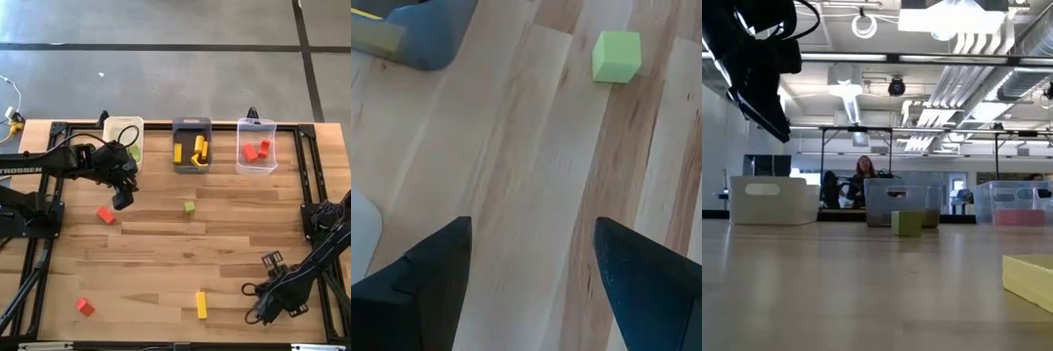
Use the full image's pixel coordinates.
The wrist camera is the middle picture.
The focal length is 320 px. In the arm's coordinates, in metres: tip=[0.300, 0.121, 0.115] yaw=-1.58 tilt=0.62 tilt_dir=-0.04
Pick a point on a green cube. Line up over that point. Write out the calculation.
Green cube: pixel (615, 55)
Spot straight below the gripper: (519, 251)
Offset right in the picture ~ 0.075 m
Offset up in the picture ~ 0.147 m
Picture right, in the arm's axes = (cos(yaw), sin(yaw)) = (cos(-1.58), sin(-1.58)) = (-0.009, -1.000)
Picture up, in the arm's axes = (-sin(yaw), cos(yaw)) = (1.000, -0.009)
Move = offset right * picture right + offset up * picture up = 0.075 * (-0.009, -1.000) + 0.147 * (1.000, -0.009) = (0.146, -0.076) m
New position = tip + move = (0.300, 0.121) + (0.146, -0.076) = (0.446, 0.045) m
Distance to move = sqrt(0.146**2 + (-0.076)**2) = 0.165 m
Lined up already (within 0.02 m)? 0.165 >= 0.02, so no
